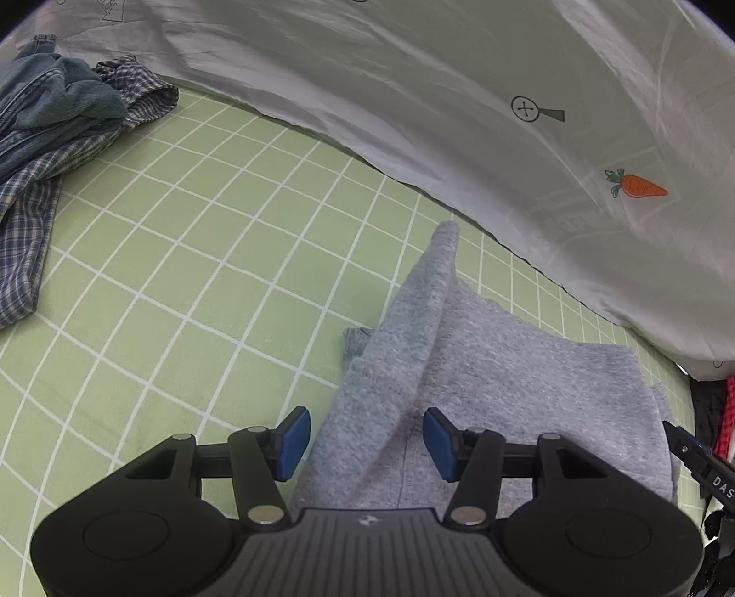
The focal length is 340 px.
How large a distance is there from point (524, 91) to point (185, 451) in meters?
0.349

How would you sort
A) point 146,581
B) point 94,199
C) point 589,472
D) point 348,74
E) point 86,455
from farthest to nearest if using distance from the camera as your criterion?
point 348,74 → point 94,199 → point 86,455 → point 589,472 → point 146,581

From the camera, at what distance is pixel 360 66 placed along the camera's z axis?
26.2 cm

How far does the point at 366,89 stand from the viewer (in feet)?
0.928

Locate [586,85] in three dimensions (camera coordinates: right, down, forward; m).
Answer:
(0.188, -0.214, 0.189)

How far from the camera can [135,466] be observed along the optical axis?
71 mm

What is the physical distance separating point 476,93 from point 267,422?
0.324 m

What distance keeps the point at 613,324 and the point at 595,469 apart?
42.1cm

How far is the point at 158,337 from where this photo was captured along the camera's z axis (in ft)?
0.571

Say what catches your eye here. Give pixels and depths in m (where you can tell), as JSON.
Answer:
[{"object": "grey garment", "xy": [506, 368]}, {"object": "green checked sheet", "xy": [184, 276], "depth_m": 0.196}]

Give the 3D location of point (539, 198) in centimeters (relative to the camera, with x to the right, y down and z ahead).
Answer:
(18.7, -14.7, 31.9)

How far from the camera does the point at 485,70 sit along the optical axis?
8.91 inches

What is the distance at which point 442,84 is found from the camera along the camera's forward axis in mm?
255

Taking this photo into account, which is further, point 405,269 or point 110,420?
point 405,269

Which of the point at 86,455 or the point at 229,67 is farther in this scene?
the point at 229,67

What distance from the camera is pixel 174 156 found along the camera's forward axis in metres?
0.235

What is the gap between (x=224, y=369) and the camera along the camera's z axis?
18.2cm

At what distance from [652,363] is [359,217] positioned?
49.2cm
